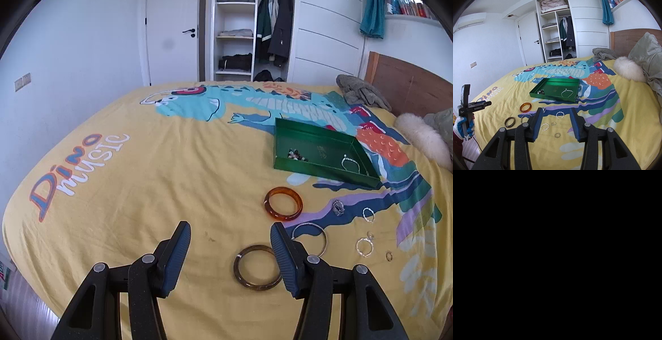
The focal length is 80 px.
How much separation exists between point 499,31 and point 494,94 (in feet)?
6.795

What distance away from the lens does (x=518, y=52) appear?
2332mm

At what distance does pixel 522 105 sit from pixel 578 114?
1.079 ft

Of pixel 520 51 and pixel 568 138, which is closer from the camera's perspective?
pixel 568 138

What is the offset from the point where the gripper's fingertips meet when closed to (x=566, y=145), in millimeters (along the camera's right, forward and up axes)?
(36, 100, -166)

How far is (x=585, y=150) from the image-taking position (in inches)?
1.82

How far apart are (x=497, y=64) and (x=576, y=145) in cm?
229.5

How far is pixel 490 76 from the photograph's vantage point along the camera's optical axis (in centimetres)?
147.1

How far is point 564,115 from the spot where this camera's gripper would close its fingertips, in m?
0.254

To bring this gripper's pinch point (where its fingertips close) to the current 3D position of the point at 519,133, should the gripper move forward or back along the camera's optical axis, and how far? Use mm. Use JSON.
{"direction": "back", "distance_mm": 69}

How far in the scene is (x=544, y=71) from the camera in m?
0.907

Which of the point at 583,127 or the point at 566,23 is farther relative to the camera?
the point at 566,23

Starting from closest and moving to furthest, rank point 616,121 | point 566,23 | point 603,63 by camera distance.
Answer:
point 616,121 → point 603,63 → point 566,23

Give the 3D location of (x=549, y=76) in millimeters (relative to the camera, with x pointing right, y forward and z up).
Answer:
(-67, 765, 116)

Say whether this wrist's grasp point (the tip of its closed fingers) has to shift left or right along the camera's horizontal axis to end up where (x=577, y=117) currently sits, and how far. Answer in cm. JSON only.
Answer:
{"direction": "right", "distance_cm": 2.4}

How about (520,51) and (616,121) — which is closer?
(616,121)

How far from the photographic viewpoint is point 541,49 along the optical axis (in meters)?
2.015

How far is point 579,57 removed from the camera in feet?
5.015

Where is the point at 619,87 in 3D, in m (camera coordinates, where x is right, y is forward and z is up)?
(0.331, 0.327, 0.005)

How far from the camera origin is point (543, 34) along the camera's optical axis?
1.508 m

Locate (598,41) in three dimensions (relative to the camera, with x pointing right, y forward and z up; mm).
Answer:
(829, 1238, 916)

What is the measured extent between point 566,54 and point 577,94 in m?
1.629

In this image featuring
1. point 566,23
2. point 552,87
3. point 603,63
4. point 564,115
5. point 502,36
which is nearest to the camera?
point 564,115

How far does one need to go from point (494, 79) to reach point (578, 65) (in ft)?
6.441

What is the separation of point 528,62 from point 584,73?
232.7cm

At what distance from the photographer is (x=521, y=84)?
0.713 m

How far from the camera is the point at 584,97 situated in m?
0.418
